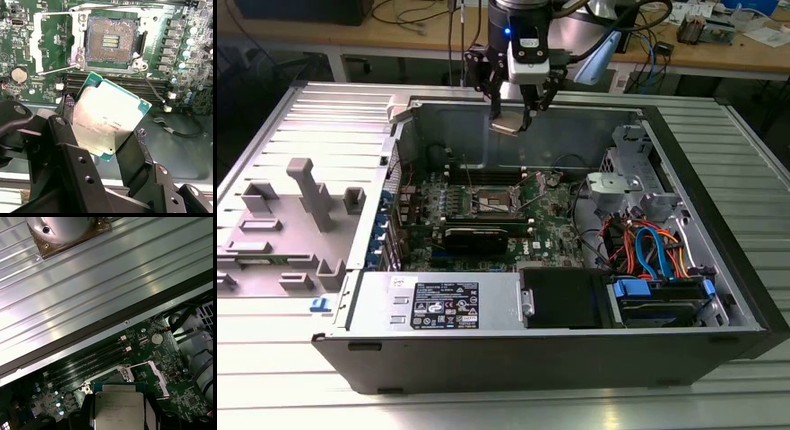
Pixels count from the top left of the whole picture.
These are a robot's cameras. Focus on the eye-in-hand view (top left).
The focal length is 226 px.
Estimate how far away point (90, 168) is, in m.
0.09
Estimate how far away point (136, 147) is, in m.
0.14
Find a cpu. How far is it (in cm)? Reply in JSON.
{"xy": [110, 119], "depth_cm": 14.8}
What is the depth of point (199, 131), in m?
0.29
